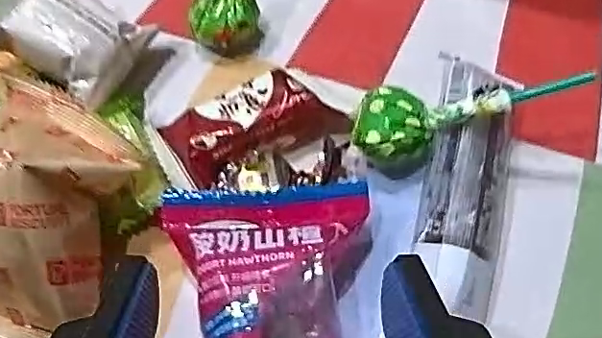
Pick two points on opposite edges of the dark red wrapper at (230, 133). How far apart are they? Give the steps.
Real span ~ 4.7 cm
Edge pixels: (176, 156), (316, 97)
Span in the image = sqrt((316 - 176)**2 + (156 - 97)**2) = 152 px
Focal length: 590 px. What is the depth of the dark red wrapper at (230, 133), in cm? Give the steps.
Depth = focal length * real span / span in the image = 590 * 4.7 / 152 = 18.2 cm
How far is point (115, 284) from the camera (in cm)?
10.7
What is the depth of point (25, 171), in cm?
15.3
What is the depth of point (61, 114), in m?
0.169
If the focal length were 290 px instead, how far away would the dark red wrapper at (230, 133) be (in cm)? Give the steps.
Depth = focal length * real span / span in the image = 290 * 4.7 / 152 = 9.0 cm
